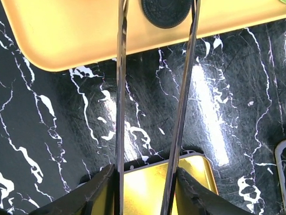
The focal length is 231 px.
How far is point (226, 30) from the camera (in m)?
0.214
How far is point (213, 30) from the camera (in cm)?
22.0
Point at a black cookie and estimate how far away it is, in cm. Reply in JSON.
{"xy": [165, 9], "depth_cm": 21.4}
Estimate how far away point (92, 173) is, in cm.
28.9
